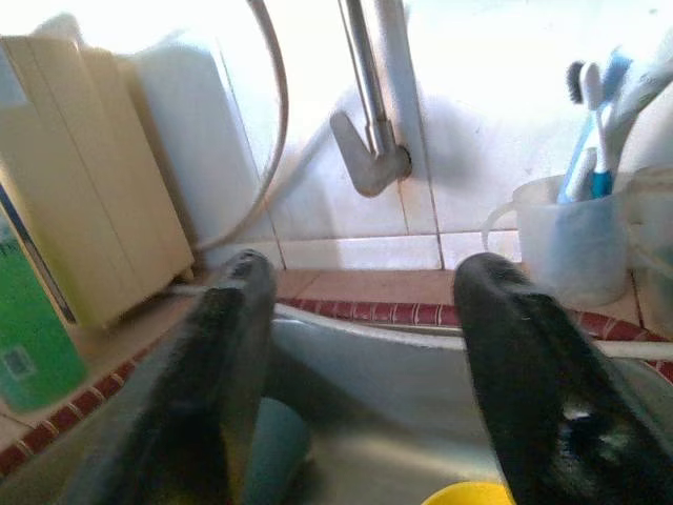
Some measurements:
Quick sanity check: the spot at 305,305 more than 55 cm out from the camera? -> No.
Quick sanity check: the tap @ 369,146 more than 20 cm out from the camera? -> Yes.
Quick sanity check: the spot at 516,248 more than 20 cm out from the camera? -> Yes.
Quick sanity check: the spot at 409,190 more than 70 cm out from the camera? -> No.
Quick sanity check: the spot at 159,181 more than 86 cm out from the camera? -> No.
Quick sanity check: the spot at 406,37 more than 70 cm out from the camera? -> No.
